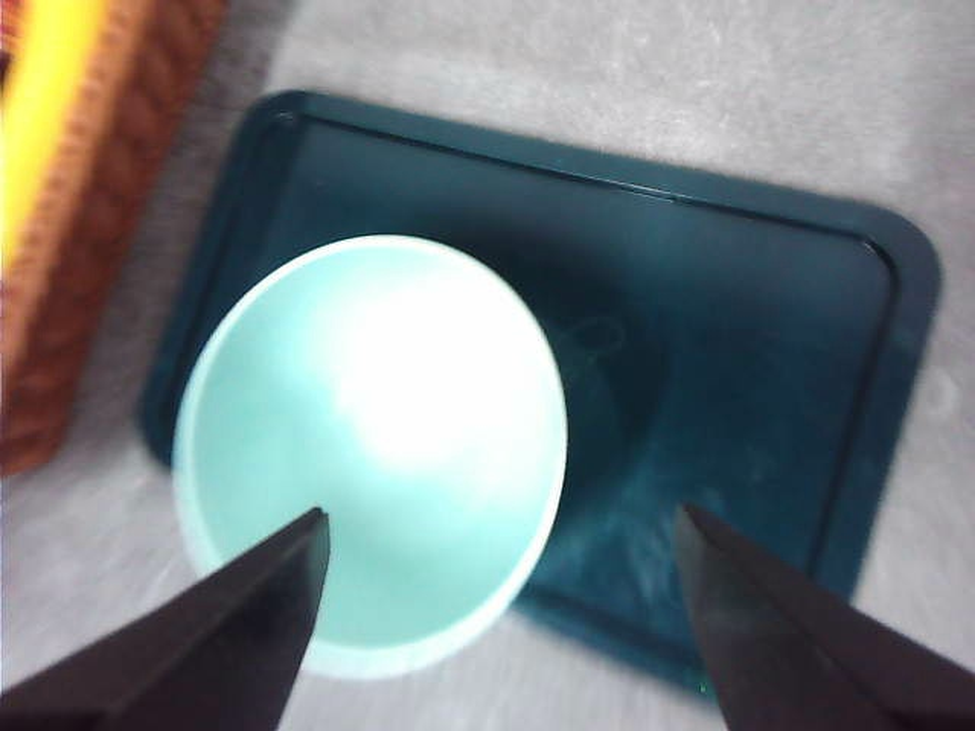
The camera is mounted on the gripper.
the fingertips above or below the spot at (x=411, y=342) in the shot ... Below
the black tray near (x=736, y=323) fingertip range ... 14 cm
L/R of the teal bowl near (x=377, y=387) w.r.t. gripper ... Left
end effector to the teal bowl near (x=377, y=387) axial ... 13 cm
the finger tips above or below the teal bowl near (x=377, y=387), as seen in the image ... Below
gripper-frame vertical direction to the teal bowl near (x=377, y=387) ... Down
